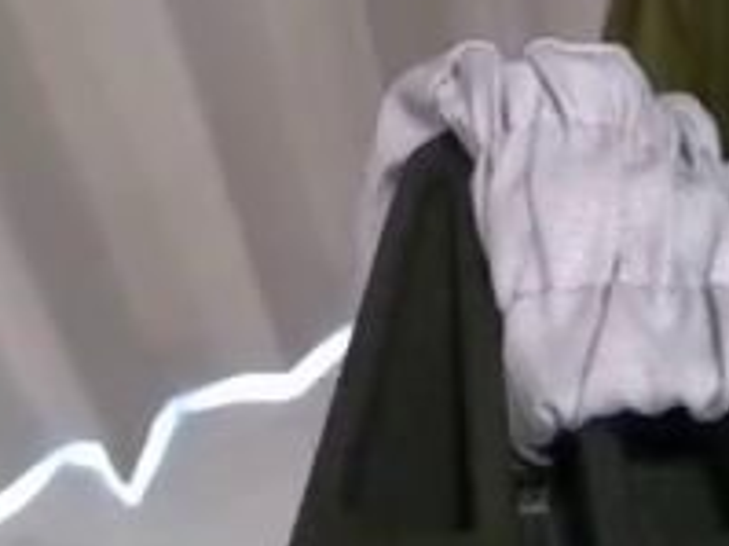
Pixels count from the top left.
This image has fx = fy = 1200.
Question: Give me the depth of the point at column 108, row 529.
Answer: About 1.46 meters

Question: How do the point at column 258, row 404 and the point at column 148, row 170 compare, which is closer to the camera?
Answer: The point at column 148, row 170

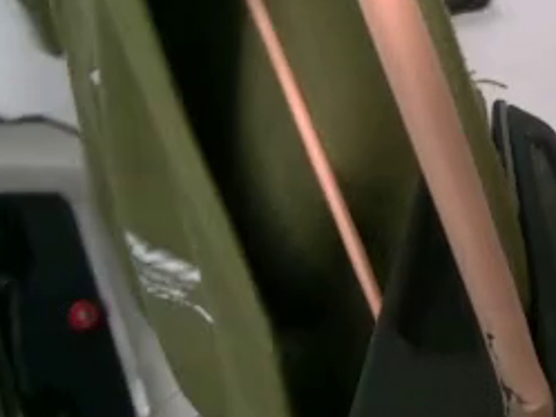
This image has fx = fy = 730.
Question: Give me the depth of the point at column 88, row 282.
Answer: About 0.80 meters

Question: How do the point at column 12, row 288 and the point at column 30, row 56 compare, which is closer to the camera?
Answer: The point at column 12, row 288

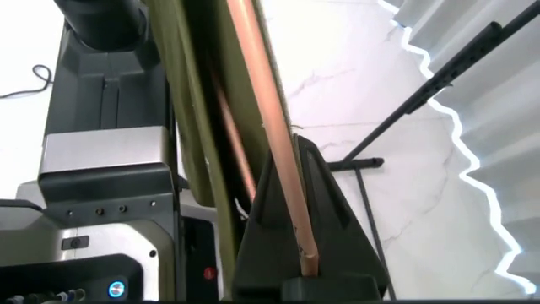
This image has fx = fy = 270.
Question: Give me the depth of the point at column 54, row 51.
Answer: About 1.19 meters

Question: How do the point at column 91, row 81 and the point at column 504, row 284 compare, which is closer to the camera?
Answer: The point at column 91, row 81

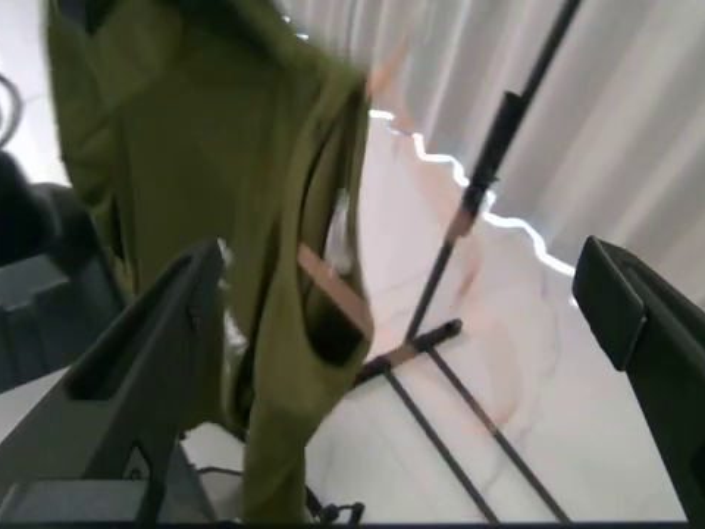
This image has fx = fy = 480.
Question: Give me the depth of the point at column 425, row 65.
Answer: About 1.72 meters

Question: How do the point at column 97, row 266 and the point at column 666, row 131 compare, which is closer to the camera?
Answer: The point at column 97, row 266

